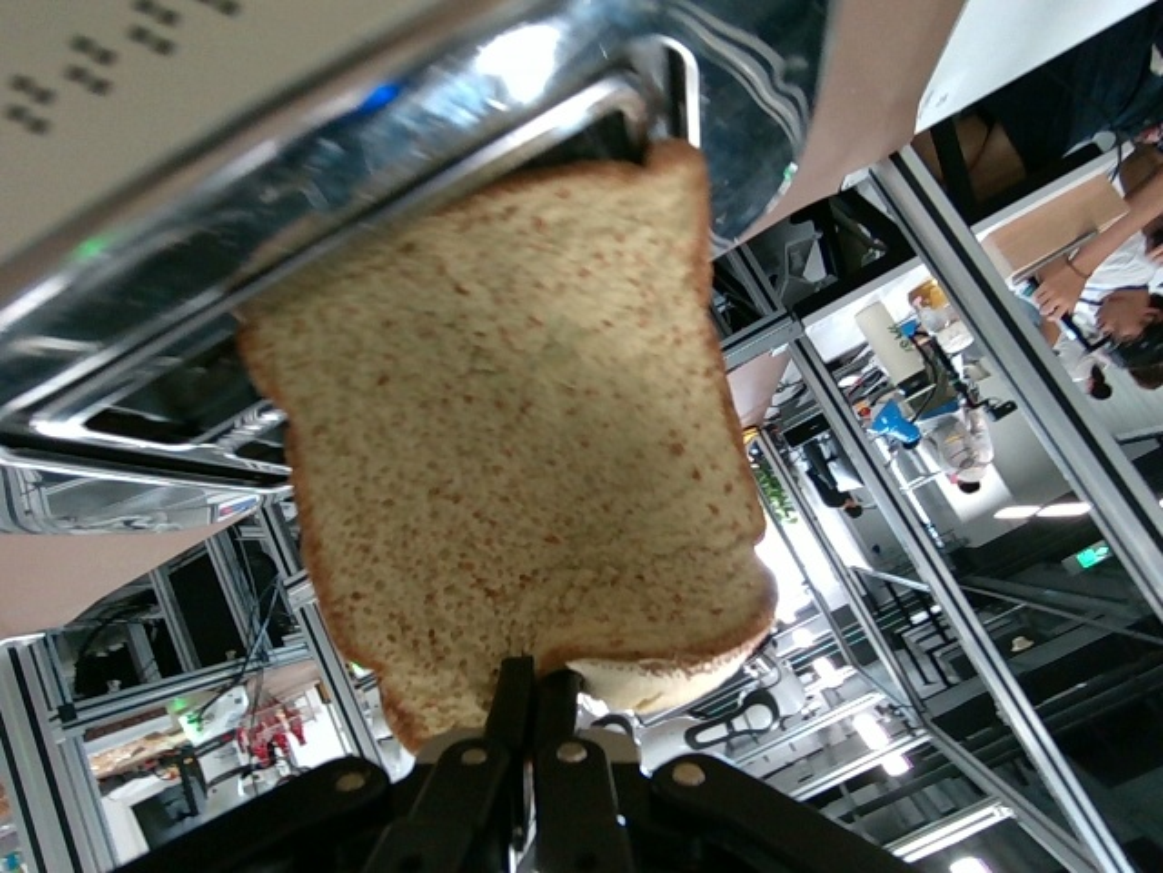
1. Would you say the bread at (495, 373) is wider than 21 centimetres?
nope
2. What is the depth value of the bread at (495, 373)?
Maybe 0.153 metres.
